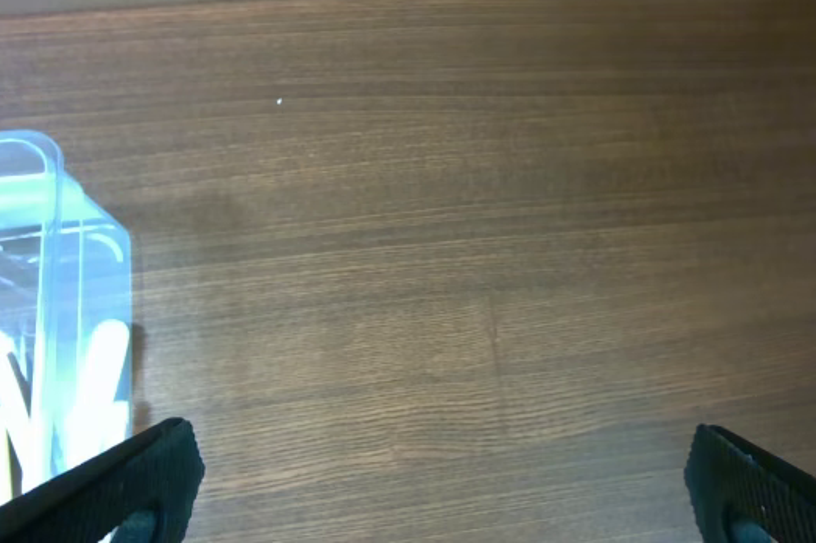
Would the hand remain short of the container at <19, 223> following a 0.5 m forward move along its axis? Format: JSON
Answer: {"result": false}
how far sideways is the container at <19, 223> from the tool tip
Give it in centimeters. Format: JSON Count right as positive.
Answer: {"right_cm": -28.2}
